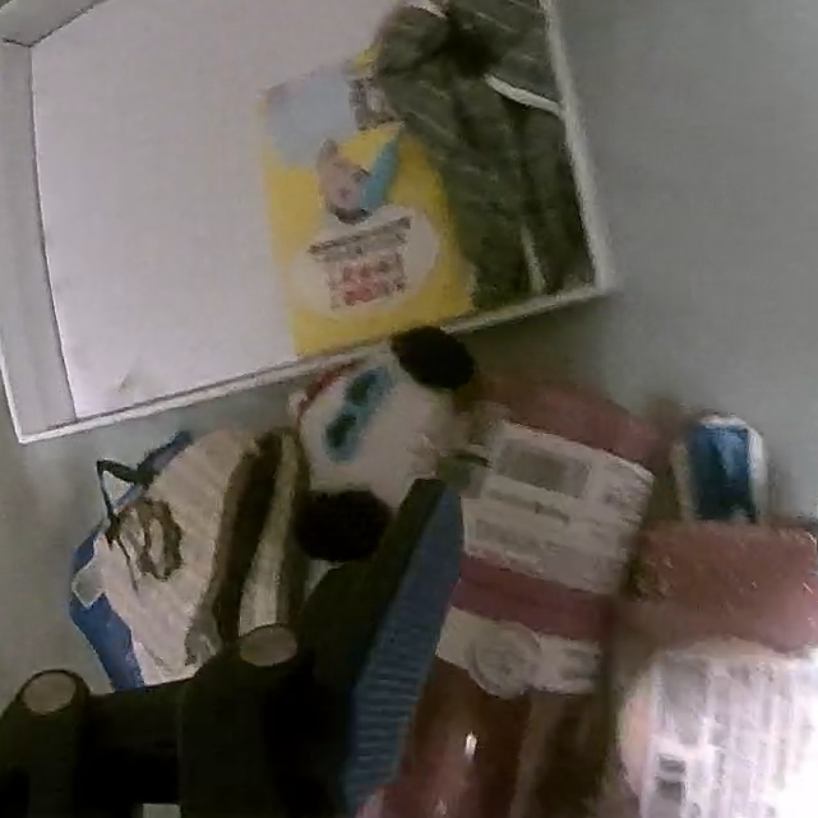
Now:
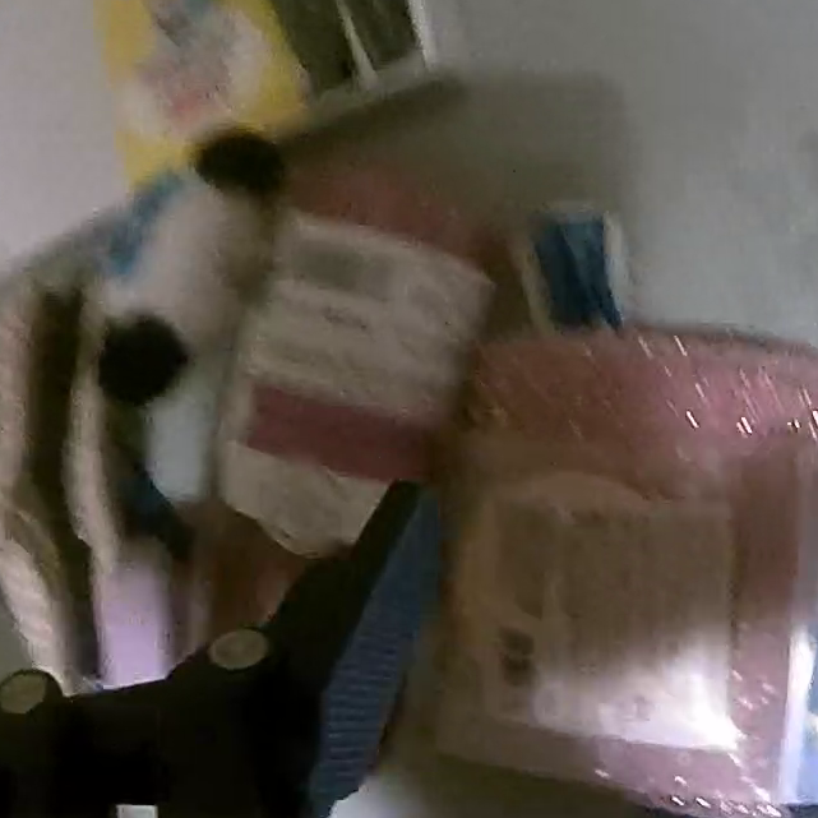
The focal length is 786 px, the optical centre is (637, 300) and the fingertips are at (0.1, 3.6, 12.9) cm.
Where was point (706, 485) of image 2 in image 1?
out of view
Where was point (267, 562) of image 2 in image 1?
[464, 701]
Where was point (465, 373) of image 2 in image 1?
[635, 553]
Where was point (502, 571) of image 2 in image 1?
[664, 713]
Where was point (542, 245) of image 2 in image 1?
[695, 448]
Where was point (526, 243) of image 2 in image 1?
[680, 445]
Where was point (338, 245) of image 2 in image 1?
[544, 452]
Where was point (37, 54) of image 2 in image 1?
[193, 207]
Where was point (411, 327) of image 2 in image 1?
[600, 519]
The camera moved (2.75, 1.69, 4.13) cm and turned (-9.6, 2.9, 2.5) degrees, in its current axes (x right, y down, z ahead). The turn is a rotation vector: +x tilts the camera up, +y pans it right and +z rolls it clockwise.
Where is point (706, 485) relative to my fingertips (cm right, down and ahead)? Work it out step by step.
Match in image 1: out of view, so can't triangulate
Depth by eye ≈ 14.5 cm
Right of the camera = (x - centre x) · depth / focal length = (706 - 637) · 14.5 / 786 = 1.3 cm
Down from the camera = (y - centre y) · depth / focal length = (485 - 300) · 14.5 / 786 = 3.4 cm
From the fingertips = (right, down, depth) - fingertips = (1.3, 3.4, 14.5) - (0.1, 3.6, 12.9) = (1.2, -0.2, 1.6) cm
If I closed now, would that point be between the fingertips? no
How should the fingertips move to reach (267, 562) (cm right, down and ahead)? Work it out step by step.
Match in image 1: (464, 701)
Lens distortion: too large to triangulate
Depth by eye ≈ 14.0 cm
Right of the camera ≈ -7.5 cm
Down from the camera ≈ 5.3 cm
From the fingertips = (right, down, depth) - fingertips = (-7.5, 5.3, 14.0) - (0.1, 3.6, 12.9) = (-7.6, 1.7, 1.1) cm
If I closed now, would that point be between the fingertips? no
